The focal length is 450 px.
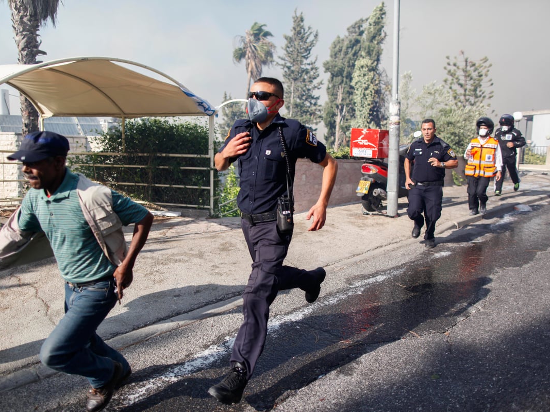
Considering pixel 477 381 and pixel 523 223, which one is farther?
pixel 523 223

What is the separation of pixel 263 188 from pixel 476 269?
3.93m

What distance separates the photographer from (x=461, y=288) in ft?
16.6

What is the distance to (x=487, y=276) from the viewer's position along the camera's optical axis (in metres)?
5.51

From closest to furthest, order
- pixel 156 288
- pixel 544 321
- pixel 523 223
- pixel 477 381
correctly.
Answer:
pixel 477 381 → pixel 544 321 → pixel 156 288 → pixel 523 223

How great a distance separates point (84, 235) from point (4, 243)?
52 centimetres

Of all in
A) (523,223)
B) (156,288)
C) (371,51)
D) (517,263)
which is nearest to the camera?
(156,288)

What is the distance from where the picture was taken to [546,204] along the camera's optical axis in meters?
12.1

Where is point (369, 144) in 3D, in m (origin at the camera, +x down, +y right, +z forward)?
(-1.30, 2.00, 9.46)

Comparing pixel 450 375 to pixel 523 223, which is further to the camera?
pixel 523 223

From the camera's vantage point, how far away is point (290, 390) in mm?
2983

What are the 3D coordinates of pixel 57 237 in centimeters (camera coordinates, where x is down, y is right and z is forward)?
(18, -126, 259)

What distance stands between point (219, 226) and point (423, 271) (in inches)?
144

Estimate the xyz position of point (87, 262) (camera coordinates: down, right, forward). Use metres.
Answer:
(0.33, -1.09, 2.60)

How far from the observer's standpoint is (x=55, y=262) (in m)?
5.53

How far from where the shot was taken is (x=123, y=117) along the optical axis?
9.11m

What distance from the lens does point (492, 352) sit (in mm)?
3495

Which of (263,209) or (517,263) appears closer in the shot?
(263,209)

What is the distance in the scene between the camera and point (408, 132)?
3304cm

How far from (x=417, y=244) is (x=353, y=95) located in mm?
46925

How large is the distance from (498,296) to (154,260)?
410 cm

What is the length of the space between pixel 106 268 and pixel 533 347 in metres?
3.27

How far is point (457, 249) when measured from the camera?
23.0ft
